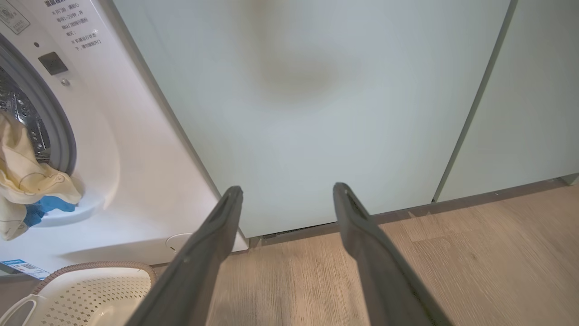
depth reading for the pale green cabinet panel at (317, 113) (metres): 0.303
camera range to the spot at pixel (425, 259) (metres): 0.487
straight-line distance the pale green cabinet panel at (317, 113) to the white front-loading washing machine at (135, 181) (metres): 0.300
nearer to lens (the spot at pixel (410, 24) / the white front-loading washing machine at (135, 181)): spot at pixel (410, 24)
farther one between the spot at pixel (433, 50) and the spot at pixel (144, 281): spot at pixel (144, 281)
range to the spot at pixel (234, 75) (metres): 0.256
